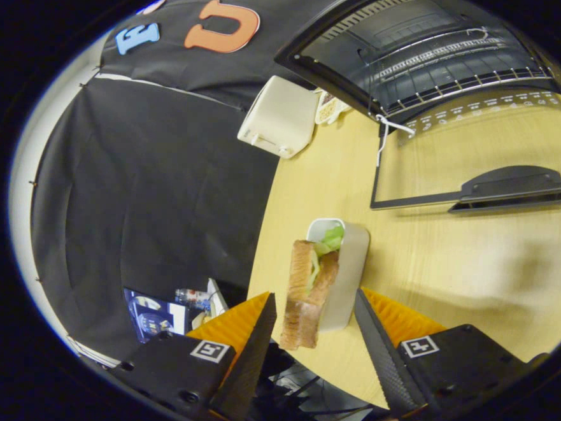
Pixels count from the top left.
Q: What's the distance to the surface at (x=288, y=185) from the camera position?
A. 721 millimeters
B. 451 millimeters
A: B.
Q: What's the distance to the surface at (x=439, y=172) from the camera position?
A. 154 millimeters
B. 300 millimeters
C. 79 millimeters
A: A.
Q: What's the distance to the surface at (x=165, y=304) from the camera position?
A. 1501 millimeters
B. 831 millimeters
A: B.
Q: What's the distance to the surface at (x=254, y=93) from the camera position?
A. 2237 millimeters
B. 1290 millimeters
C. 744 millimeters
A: C.
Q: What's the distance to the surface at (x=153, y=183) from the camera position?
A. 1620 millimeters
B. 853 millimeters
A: B.
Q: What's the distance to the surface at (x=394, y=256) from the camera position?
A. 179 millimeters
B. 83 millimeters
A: A.
